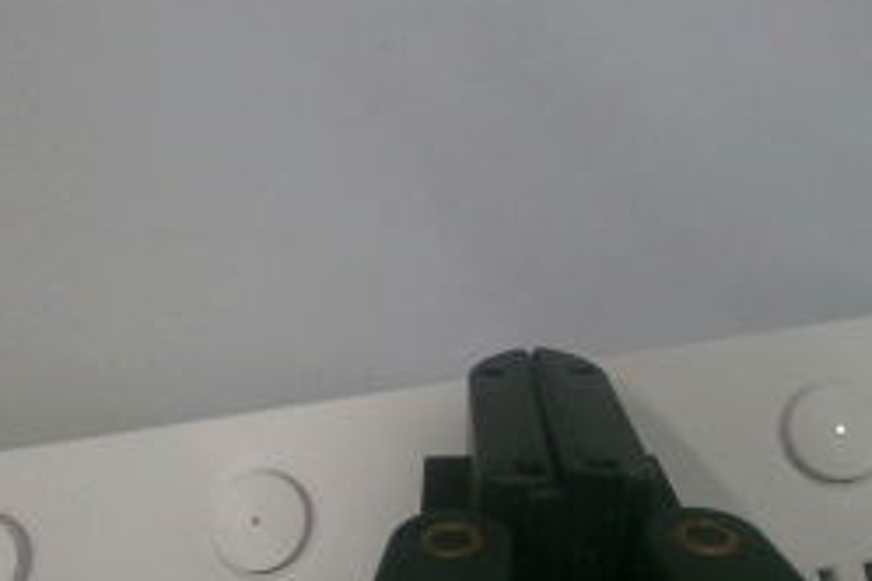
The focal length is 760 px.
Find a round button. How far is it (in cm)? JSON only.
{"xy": [838, 435], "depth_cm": 10.8}
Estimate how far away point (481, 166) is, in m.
0.16
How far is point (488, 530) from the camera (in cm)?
6.9
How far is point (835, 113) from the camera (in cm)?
15.8
